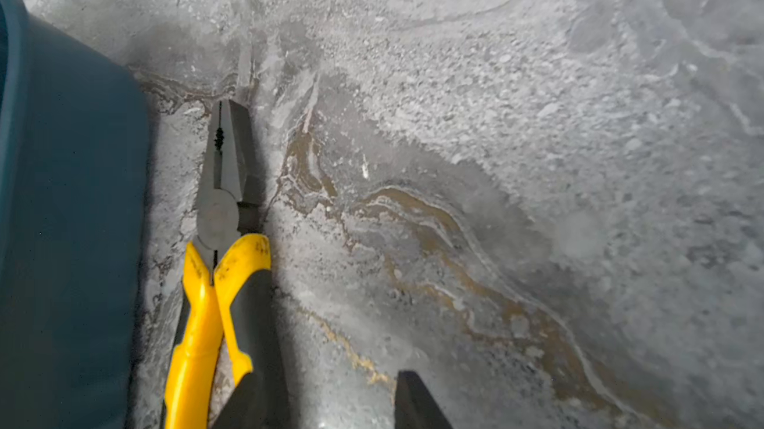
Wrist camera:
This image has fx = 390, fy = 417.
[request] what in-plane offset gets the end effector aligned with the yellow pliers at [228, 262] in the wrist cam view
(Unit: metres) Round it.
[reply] 0.04m left, 0.00m up
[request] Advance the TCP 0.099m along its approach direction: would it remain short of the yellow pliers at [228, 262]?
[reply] no
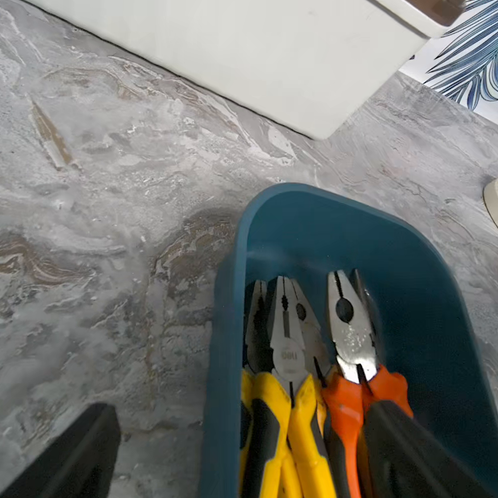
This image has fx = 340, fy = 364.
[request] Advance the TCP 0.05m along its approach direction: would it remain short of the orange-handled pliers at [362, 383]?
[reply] yes
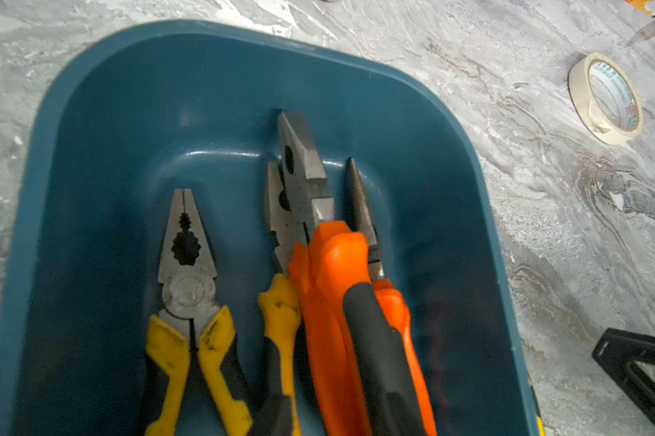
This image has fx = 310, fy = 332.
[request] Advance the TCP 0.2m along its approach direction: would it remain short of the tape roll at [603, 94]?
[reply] yes
